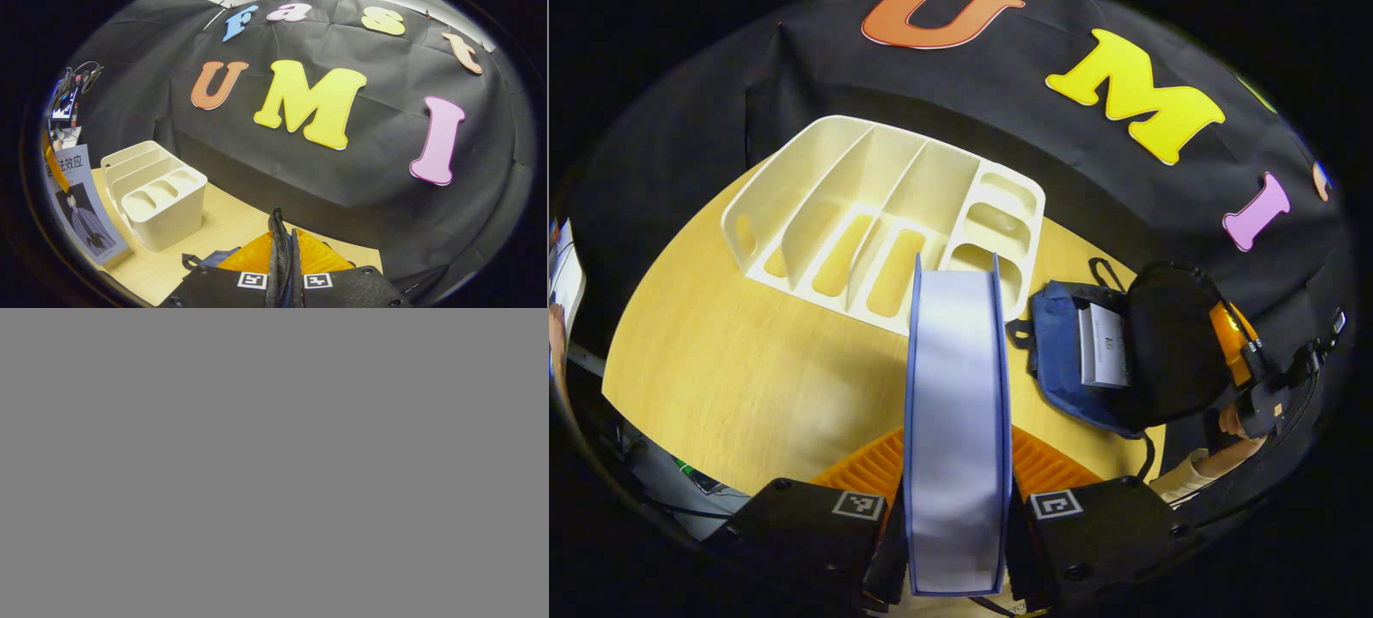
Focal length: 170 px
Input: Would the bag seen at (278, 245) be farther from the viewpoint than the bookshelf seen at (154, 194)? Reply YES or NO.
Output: NO
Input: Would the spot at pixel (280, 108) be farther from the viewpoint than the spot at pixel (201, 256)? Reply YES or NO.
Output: YES
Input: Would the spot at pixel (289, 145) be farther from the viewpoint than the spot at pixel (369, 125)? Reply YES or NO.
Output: YES
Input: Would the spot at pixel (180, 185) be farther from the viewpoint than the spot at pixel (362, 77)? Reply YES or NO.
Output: NO
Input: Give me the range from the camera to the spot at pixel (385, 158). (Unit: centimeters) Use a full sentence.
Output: In this image, the depth of the spot at pixel (385, 158) is roughly 41.6 cm.
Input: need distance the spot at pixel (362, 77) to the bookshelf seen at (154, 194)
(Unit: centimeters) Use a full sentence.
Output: The direct distance between the spot at pixel (362, 77) and the bookshelf seen at (154, 194) works out to 70.4 cm.
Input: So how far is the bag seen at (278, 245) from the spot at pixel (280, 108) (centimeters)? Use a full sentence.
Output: A string stretched from the bag seen at (278, 245) to the spot at pixel (280, 108) would measure 54.9 cm.
